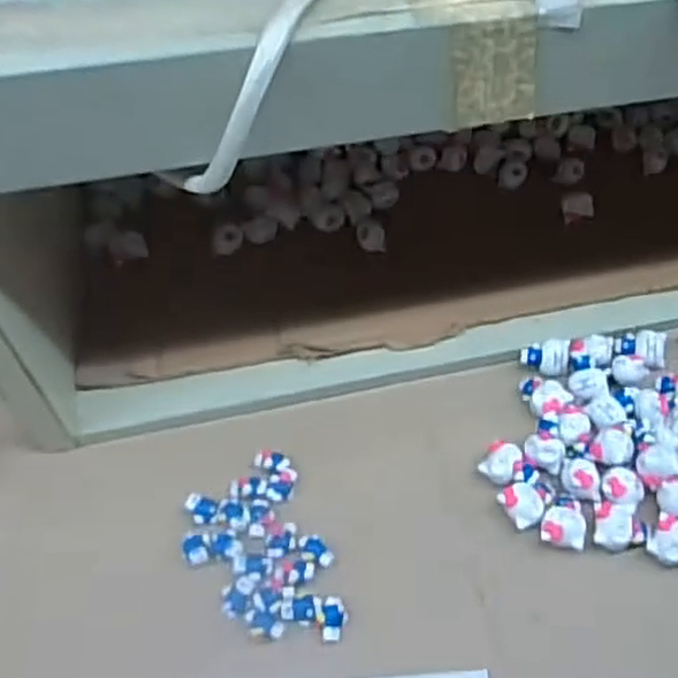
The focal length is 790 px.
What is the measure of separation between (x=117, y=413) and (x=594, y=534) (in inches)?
12.18

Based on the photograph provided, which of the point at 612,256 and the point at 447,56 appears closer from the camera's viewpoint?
the point at 447,56

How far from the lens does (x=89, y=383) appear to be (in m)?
0.56

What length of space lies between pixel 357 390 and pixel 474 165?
0.22 m

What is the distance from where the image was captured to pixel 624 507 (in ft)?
1.53

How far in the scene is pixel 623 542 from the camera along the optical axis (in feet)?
1.50

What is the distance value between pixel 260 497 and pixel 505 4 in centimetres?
32.0

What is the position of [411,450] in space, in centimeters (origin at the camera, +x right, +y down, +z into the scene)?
(5.1, 7.1, 52.6)

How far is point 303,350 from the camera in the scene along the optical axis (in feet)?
1.81

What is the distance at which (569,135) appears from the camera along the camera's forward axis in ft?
2.15

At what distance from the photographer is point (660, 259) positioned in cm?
58.2

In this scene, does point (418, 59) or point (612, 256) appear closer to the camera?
point (418, 59)

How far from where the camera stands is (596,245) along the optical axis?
594 millimetres

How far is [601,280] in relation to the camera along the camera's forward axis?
579mm

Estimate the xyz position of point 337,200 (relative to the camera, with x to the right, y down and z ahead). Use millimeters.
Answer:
(3, -110, 622)

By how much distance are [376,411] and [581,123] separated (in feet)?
1.04

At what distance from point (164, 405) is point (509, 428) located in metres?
0.23

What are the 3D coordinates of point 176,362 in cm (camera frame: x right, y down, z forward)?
(-10.5, 1.3, 56.7)

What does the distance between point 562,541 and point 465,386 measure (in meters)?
0.12

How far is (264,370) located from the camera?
0.55 metres
